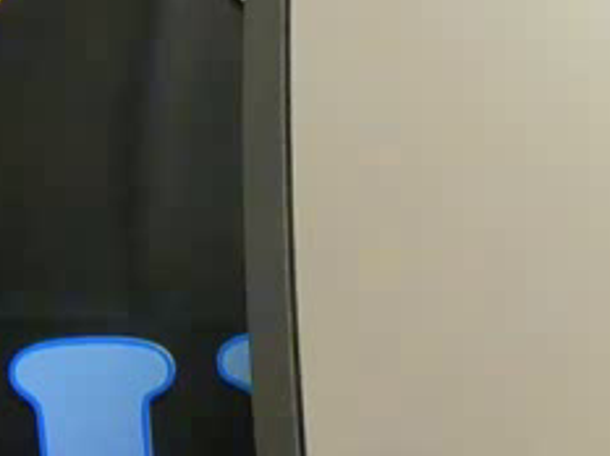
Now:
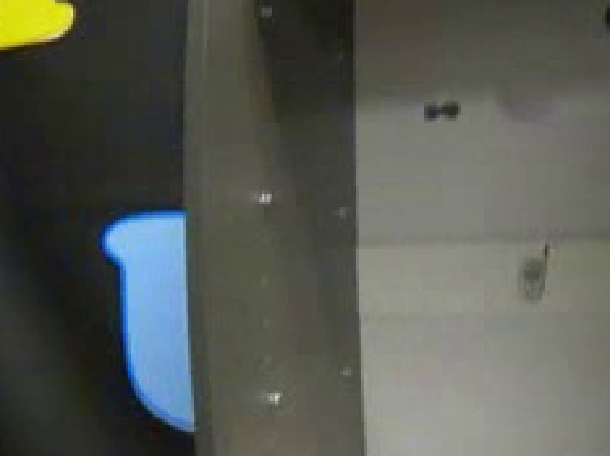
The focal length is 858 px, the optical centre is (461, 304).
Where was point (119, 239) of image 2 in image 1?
[19, 359]
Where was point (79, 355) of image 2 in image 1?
out of view
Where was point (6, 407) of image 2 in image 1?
out of view
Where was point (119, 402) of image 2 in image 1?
out of view
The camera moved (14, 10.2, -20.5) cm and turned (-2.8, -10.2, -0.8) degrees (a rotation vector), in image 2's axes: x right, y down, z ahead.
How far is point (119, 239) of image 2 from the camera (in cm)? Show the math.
Match in image 1: (19, 359)
Lens distortion: too large to triangulate
Depth ≈ 93.9 cm
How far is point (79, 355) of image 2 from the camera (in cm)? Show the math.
Match in image 1: out of view, so can't triangulate
Depth ≈ 95.0 cm
